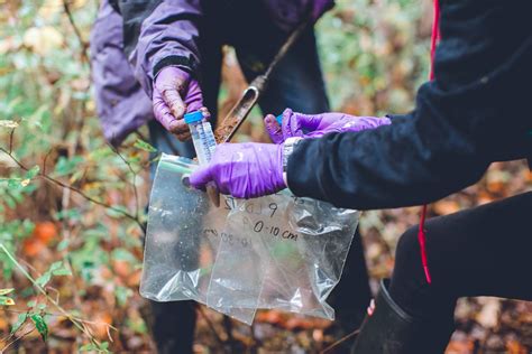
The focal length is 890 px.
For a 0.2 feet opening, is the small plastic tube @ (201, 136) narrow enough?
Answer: Yep.
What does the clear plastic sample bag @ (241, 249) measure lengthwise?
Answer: Best guess, 0.9 feet.
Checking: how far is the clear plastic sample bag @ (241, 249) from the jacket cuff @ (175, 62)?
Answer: 0.9 feet
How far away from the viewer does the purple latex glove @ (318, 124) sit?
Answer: It's roughly 4.3 feet from the lens.
